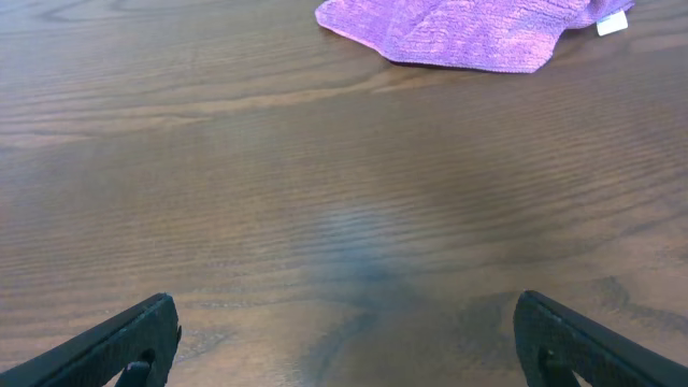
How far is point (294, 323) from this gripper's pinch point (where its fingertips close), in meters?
0.111

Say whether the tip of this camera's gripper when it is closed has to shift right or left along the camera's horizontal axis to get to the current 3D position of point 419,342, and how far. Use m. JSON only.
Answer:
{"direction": "right", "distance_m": 0.042}

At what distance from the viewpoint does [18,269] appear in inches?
9.20

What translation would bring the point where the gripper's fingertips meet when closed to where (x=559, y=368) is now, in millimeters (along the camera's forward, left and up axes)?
(-14, -51, -6)

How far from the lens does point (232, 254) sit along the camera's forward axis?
0.224 m

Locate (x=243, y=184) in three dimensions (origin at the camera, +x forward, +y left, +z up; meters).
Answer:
(0.255, 0.071, 0.006)

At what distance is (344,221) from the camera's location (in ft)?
0.749

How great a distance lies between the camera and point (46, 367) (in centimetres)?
5.9

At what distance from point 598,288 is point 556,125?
4.87 inches

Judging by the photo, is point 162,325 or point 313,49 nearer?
point 162,325

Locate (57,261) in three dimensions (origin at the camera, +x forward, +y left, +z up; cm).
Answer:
(23.4, 19.2, -4.7)

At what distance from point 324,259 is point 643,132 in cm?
24.1

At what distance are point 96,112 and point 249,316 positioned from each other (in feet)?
0.844

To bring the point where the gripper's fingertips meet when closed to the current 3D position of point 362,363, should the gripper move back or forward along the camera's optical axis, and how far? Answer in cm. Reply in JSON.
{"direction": "forward", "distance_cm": 8.5}

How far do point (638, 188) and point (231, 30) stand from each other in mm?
385

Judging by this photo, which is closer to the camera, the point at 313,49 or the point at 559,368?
the point at 559,368

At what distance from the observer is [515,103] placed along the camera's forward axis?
27.3 cm

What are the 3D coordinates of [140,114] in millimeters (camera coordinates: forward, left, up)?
(312, 180, 70)

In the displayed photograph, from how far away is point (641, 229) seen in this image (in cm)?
20.5

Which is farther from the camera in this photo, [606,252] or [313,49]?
[313,49]

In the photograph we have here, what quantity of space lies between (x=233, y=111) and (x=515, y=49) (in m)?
0.241

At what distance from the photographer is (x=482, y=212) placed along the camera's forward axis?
8.74 inches

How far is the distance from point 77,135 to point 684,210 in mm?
453

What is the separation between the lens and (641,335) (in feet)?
0.571

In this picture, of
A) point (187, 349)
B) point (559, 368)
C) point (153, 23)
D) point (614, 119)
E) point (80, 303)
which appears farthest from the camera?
point (153, 23)

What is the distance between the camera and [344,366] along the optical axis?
180 mm

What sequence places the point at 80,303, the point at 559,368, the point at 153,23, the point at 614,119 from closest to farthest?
the point at 559,368 → the point at 80,303 → the point at 614,119 → the point at 153,23
